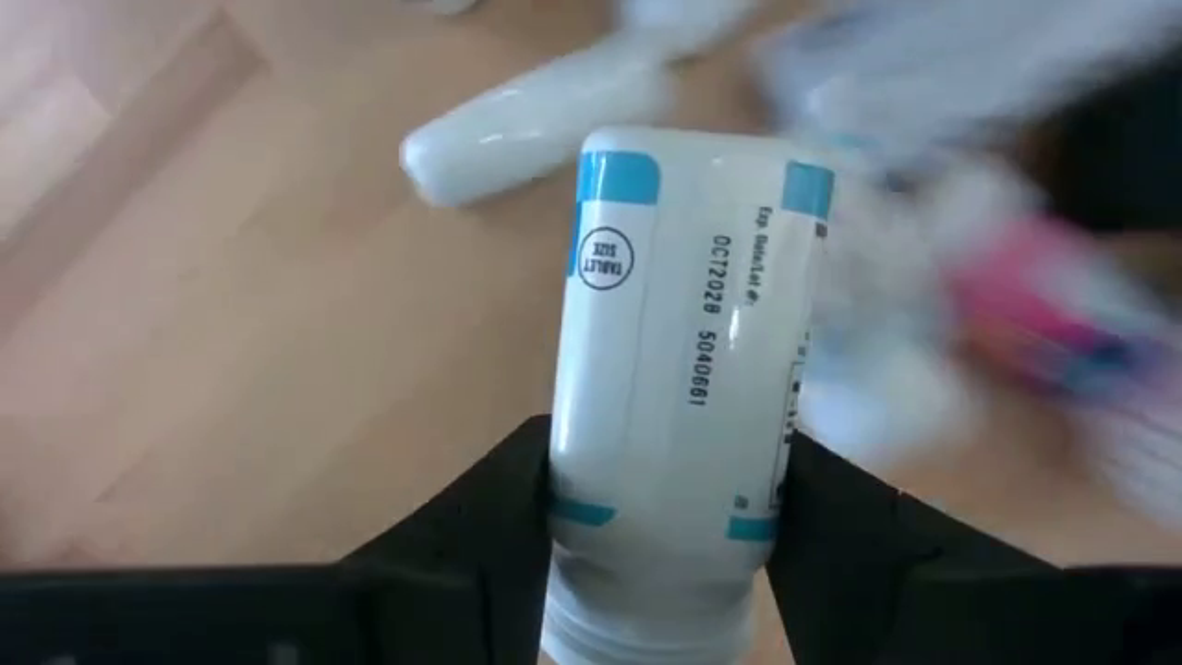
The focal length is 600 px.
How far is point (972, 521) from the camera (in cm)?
19.8
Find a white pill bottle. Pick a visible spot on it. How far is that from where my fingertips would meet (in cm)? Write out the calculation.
Where the fingertips would meet: pixel (651, 443), depth ≈ 11.0 cm
White pill bottle: pixel (675, 361), depth ≈ 8.0 cm
Forward = object depth − fingertip depth = 8.0 − 11.0 = -3.0 cm
Right of the fingertips ≈ 0.0 cm
Down from the fingertips ≈ -1.6 cm
Distance = √(forward² + right² + down²) = √((-3.0)² + 0.0² + (-1.6)²) = 3.4 cm
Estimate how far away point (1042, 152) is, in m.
0.179
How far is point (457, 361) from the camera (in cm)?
20.4
